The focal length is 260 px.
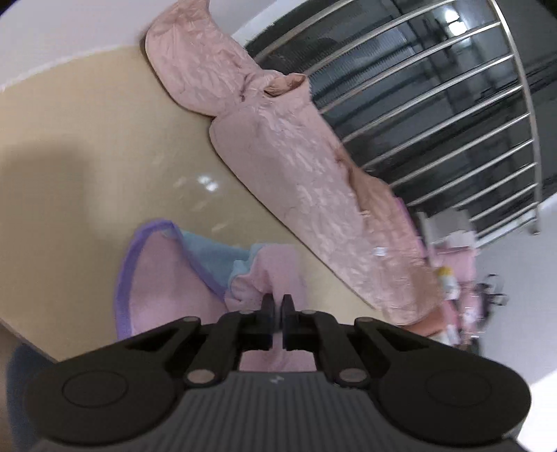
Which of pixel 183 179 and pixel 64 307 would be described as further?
pixel 183 179

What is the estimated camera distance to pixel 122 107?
206 mm

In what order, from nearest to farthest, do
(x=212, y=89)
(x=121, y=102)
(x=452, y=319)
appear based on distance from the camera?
(x=121, y=102), (x=212, y=89), (x=452, y=319)

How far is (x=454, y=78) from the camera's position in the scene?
2.019 feet

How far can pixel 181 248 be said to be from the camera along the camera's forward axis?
0.199m

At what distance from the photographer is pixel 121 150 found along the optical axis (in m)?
0.191

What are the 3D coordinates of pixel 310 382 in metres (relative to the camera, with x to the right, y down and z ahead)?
(0.008, 0.037, 0.059)

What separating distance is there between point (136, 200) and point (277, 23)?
2.668ft

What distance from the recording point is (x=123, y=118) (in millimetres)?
203

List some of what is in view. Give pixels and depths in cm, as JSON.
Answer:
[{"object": "beige table", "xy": [87, 216], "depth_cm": 14.6}, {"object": "pink quilted jacket", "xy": [296, 181], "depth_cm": 45.1}, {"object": "small pink fleece garment", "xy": [167, 278], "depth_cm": 18.0}]

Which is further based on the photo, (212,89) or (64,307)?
(212,89)

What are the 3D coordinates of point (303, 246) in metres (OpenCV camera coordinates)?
(0.038, 0.013, 0.374)

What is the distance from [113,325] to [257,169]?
0.274m

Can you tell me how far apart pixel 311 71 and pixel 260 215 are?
60.9 centimetres

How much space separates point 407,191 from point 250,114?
2.705ft

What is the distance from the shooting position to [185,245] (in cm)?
20.1

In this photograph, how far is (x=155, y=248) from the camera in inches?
7.18

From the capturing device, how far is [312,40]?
0.649m
